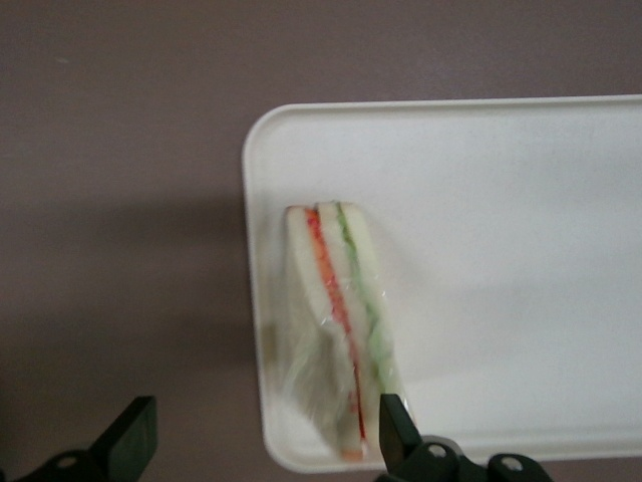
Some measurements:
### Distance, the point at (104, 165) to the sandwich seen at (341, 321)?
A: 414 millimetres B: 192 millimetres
B

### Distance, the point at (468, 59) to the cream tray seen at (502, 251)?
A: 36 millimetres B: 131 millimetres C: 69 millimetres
B

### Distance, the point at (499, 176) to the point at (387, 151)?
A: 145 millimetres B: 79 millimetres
B

